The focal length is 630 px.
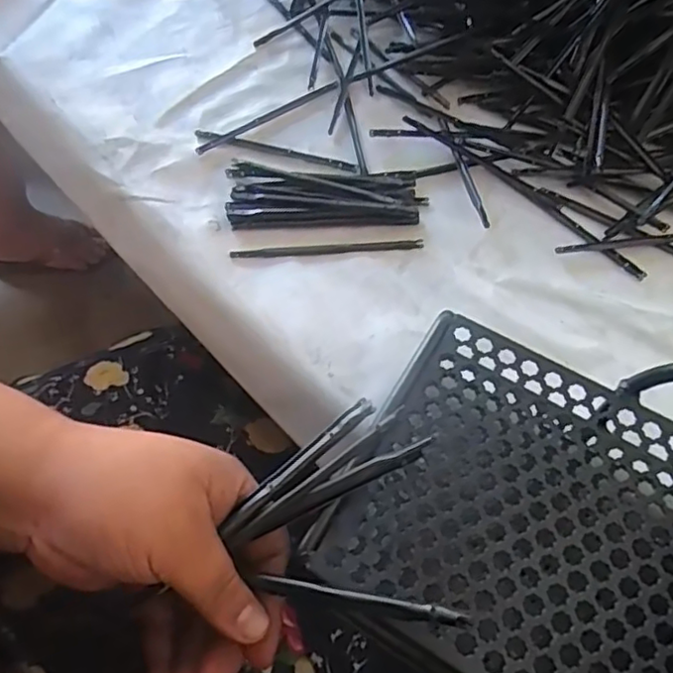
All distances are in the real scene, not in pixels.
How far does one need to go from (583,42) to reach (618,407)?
29.8 centimetres

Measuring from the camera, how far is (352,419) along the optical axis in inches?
10.98

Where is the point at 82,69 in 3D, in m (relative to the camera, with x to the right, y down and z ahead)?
(-0.216, -0.227, 0.516)

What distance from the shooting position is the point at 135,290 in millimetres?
1009

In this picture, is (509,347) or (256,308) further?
(256,308)

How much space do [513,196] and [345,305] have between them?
0.497 ft

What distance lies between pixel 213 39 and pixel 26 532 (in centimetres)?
45.4

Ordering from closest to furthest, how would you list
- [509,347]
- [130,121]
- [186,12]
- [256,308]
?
[509,347] → [256,308] → [130,121] → [186,12]

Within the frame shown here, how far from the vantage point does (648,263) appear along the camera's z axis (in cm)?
42.8

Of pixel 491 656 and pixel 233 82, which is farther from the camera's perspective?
pixel 233 82

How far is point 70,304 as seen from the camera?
1.03 m

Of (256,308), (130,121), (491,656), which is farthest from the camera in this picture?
(130,121)

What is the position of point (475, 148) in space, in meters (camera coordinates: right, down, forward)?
(0.104, -0.142, 0.469)

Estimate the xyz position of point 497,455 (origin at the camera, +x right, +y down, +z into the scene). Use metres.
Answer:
(0.072, 0.053, 0.286)

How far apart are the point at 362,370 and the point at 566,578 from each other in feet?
0.56

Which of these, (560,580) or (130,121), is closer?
(560,580)

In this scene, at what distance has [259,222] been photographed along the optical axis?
449 mm

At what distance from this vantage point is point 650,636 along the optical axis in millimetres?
255

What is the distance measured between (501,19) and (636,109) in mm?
129

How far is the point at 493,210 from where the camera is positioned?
0.45 metres

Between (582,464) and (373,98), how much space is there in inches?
13.72

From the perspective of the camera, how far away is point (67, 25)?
539 mm

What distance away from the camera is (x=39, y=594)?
289 mm
